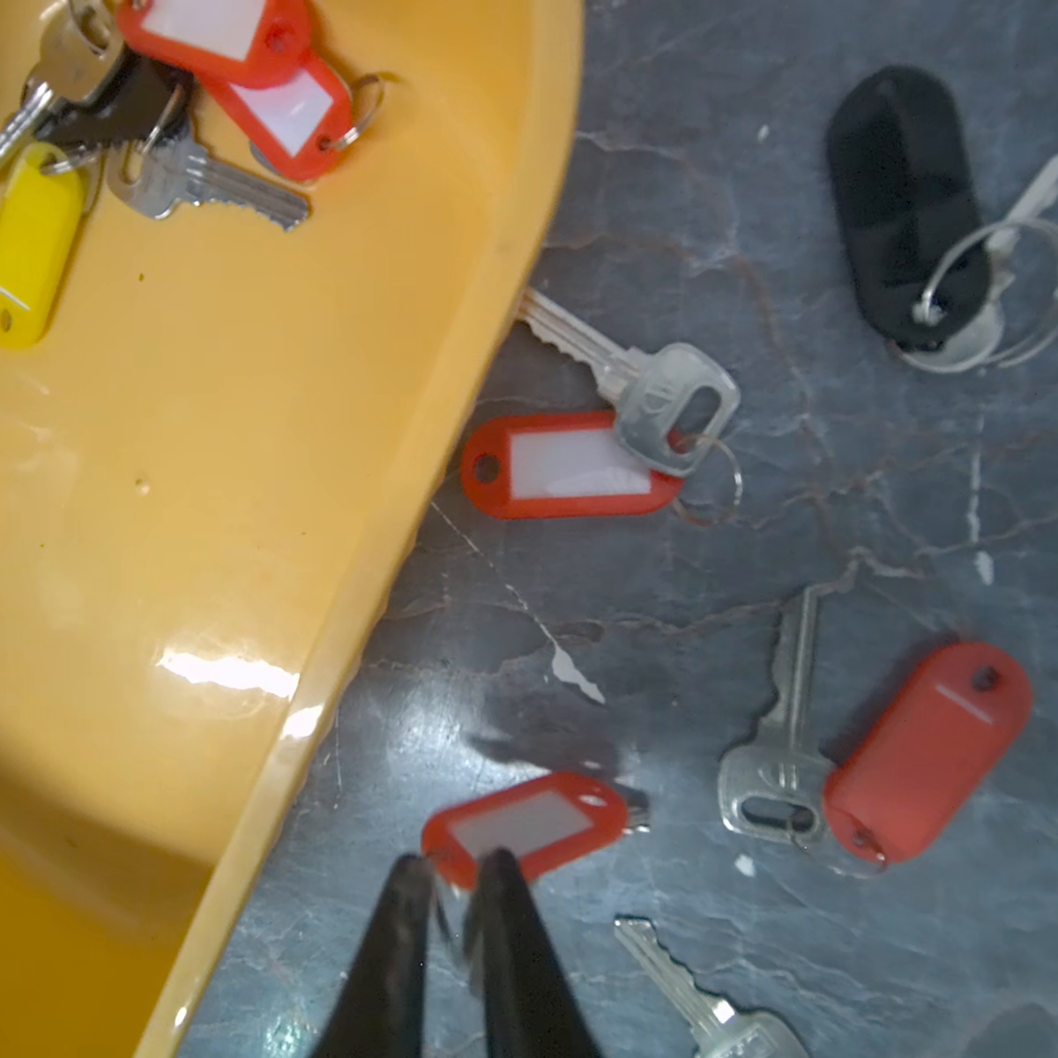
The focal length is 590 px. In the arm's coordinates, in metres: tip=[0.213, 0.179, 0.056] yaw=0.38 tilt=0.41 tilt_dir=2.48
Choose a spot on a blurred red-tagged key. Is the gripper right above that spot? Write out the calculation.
Blurred red-tagged key: pixel (528, 819)
Spot straight below the gripper: (503, 724)
Offset right in the image ~ 0.009 m
Offset up in the image ~ -0.008 m
Image right, in the arm's axes = (cos(yaw), sin(yaw)) = (cos(0.38), sin(0.38)) = (0.929, 0.371)
Image up, in the arm's axes = (-sin(yaw), cos(yaw)) = (-0.371, 0.929)
Move = offset right * image right + offset up * image up = 0.009 * (0.929, 0.371) + (-0.008) * (-0.371, 0.929) = (0.011, -0.004) m
New position = tip + move = (0.213, 0.179) + (0.011, -0.004) = (0.224, 0.175) m
Length of the move = sqrt(0.011**2 + (-0.004)**2) = 0.012 m
Lined up (within 0.02 m)? 0.012 < 0.02, so yes
